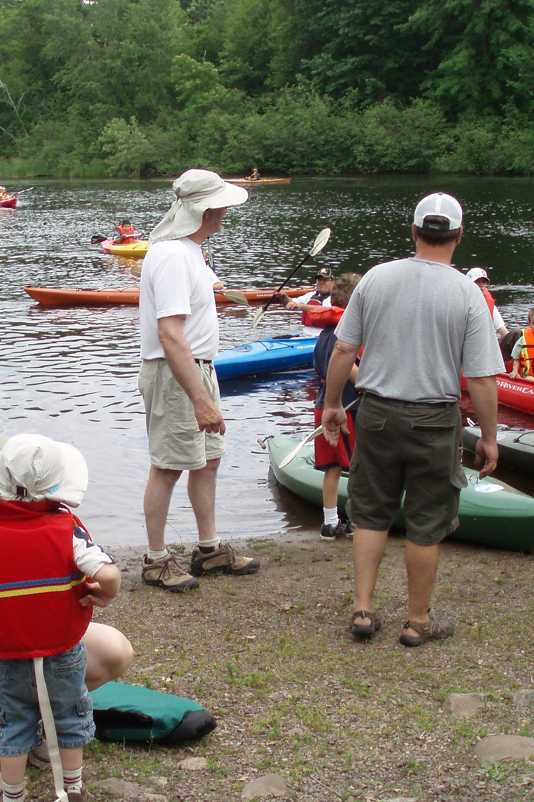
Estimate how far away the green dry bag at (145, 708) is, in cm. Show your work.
Edge pixels: (93, 716), (216, 723)
Actual span ≈ 36.9 cm
Span in pixels = √((216 − 93)² + (723 − 716)²) = 123 px
Focal length ≈ 800 px
Depth = focal length × actual span ÷ span in pixels = 800 × 36.9 ÷ 123 = 240.0 cm
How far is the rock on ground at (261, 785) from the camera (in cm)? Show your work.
Edge pixels: (242, 792), (287, 787)
Actual span ≈ 12.5 cm
Span in pixels = √((287 − 242)² + (792 − 787)²) = 45 px
Depth = focal length × actual span ÷ span in pixels = 800 × 12.5 ÷ 45 = 222.2 cm
